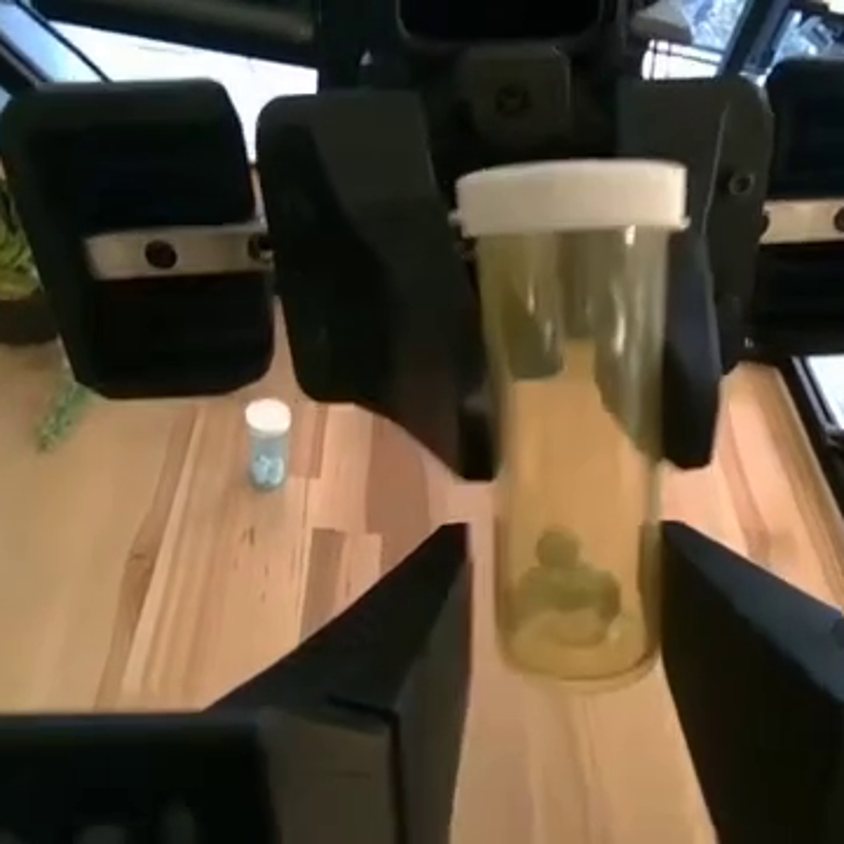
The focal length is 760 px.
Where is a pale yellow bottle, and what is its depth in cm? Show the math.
Pixel: (570, 221)
Opposite edges: (570, 162), (570, 681)
Size in pixels = 681 - 162 = 519 px
True size: about 6.3 cm
Depth = focal length * true size / size in pixels = 760 * 6.3 / 519 = 9.2 cm
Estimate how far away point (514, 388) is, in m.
0.093
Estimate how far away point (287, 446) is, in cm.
52.5
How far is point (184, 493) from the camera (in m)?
0.482
